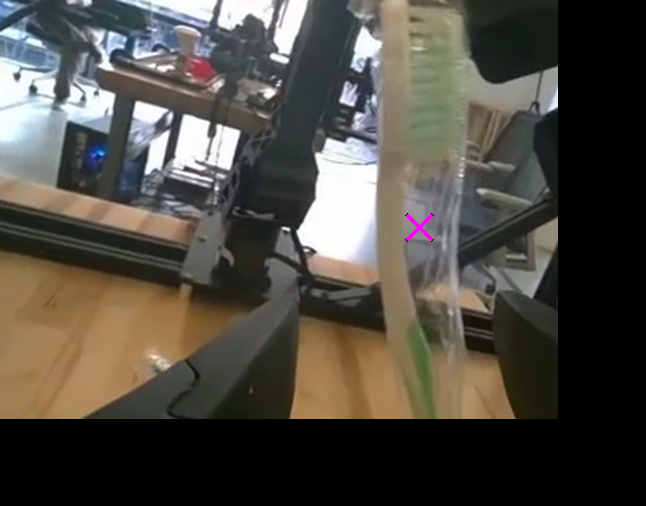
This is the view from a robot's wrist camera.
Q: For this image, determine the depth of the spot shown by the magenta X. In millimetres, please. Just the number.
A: 101
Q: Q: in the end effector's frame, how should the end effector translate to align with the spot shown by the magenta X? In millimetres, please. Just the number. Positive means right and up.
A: 3, 19
